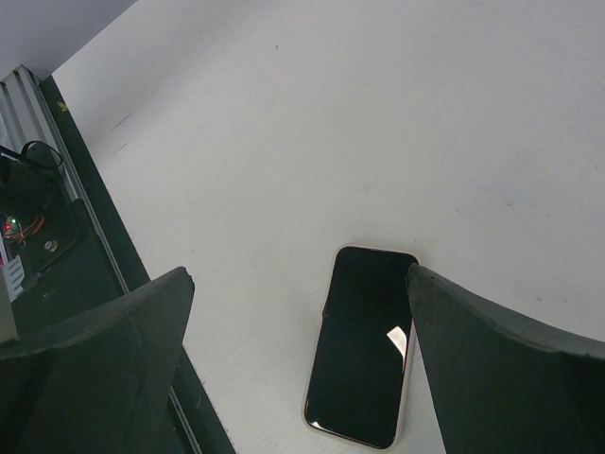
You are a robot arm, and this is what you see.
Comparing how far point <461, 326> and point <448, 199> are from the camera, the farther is point <448, 199>.
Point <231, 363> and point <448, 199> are 0.237 m apart.
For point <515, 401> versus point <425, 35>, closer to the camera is point <515, 401>.
